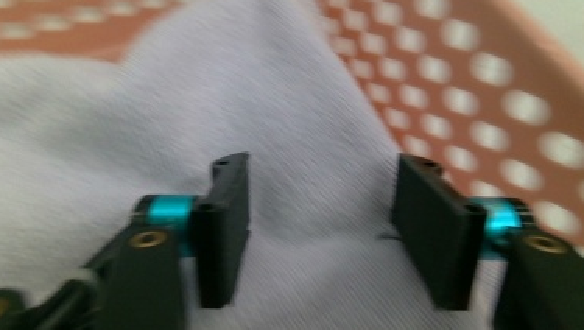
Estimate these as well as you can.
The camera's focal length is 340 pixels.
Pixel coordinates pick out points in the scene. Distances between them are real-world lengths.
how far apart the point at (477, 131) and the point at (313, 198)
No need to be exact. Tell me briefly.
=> Just about 7 centimeters.
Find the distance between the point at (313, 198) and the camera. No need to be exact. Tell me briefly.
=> Roughly 14 centimeters from the viewpoint.
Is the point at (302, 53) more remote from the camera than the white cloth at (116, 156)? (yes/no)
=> Yes.
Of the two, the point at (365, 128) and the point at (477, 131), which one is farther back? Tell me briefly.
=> Probably the point at (365, 128).
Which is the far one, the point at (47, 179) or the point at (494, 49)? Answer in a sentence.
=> The point at (47, 179), it's more distant.
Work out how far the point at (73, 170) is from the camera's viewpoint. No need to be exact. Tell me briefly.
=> Roughly 13 centimeters from the viewpoint.
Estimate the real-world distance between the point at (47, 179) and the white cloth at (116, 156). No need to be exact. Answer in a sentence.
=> It's about 3 centimeters.
